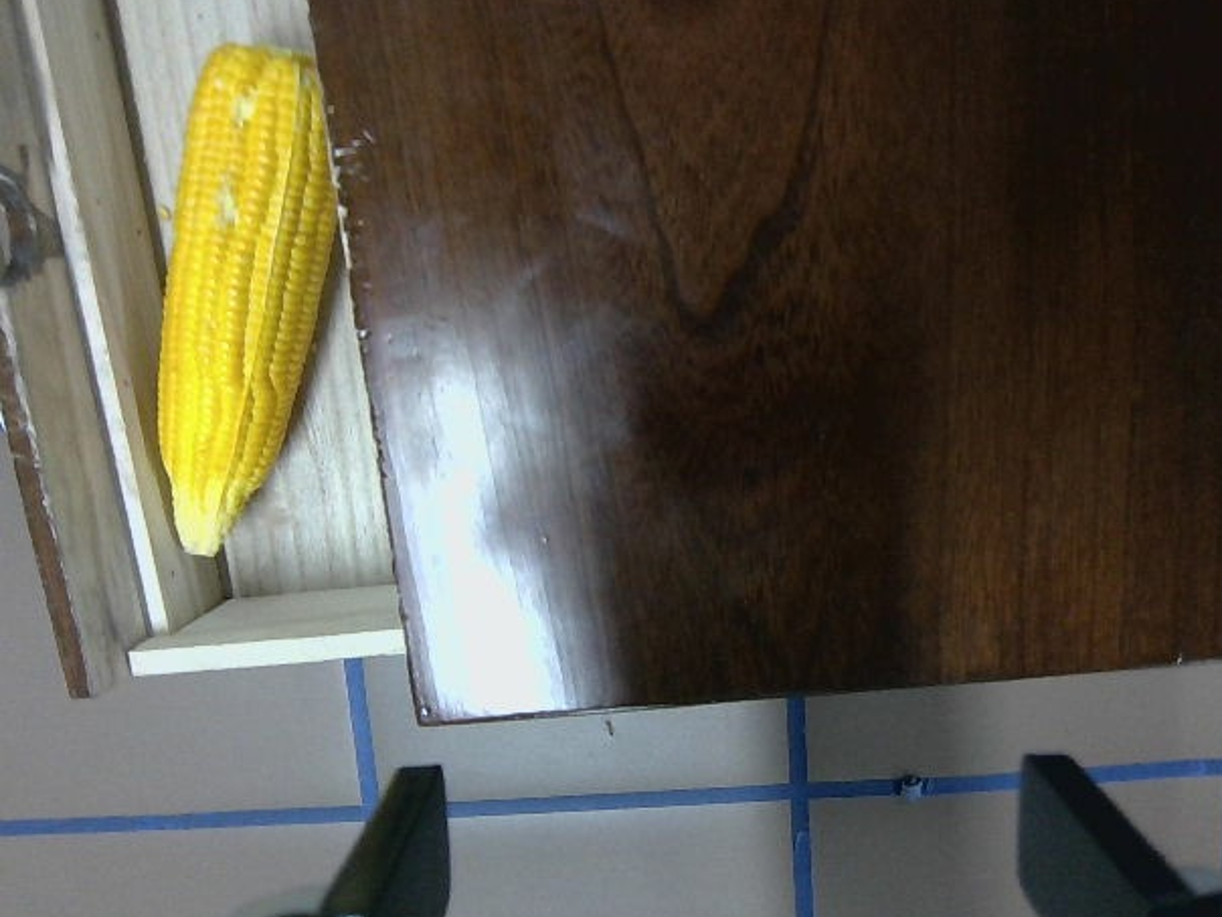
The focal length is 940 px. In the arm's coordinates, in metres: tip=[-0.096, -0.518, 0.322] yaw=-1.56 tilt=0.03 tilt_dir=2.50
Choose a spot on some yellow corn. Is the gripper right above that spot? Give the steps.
Yellow corn: pixel (253, 203)
Going straight down, the gripper lands at: (705, 576)
Gap right in the image ~ -0.145 m
Gap up in the image ~ 0.118 m
Image right, in the arm's axes = (cos(yaw), sin(yaw)) = (cos(-1.56), sin(-1.56)) = (0.011, -1.000)
Image up, in the arm's axes = (-sin(yaw), cos(yaw)) = (1.000, 0.011)
Move = gap right * image right + gap up * image up = -0.145 * (0.011, -1.000) + 0.118 * (1.000, 0.011) = (0.116, 0.146) m
Target = tip + move = (-0.096, -0.518) + (0.116, 0.146) = (0.020, -0.372) m
Distance to move = sqrt(0.116**2 + 0.146**2) = 0.186 m
Lined up (within 0.02 m)? 0.186 >= 0.02, so no
